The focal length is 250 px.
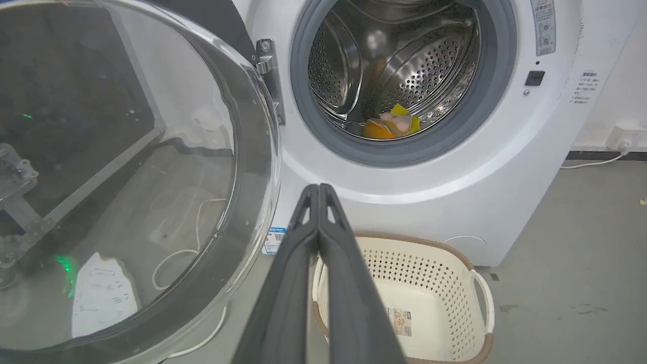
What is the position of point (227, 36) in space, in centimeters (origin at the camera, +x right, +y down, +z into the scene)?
(-10.8, -16.1, 28.1)

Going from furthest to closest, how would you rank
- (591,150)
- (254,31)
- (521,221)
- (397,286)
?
(591,150)
(397,286)
(521,221)
(254,31)

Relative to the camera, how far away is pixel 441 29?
0.623m

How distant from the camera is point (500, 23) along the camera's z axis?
1.067 ft

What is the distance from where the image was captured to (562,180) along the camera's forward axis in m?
0.885

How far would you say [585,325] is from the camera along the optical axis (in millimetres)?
509

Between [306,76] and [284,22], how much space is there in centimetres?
8.3

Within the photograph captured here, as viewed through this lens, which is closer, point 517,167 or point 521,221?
point 517,167

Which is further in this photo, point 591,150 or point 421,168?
point 591,150

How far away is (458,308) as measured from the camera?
0.496m

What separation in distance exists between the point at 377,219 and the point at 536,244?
516 mm

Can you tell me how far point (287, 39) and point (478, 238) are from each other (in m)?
0.567

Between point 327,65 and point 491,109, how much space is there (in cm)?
49.4

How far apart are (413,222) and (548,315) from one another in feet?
1.257

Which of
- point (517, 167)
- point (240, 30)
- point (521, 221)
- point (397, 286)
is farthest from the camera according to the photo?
point (397, 286)

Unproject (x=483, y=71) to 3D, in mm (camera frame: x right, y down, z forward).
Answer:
(263, -171, 391)

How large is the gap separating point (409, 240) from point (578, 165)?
93.5cm

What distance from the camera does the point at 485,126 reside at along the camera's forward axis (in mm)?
419

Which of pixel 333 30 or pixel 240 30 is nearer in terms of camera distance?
pixel 240 30

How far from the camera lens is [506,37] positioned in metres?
0.335

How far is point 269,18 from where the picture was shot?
14.31 inches

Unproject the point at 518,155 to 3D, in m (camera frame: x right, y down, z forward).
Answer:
(0.343, -0.036, 0.420)

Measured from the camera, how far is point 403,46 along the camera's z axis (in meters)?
0.673
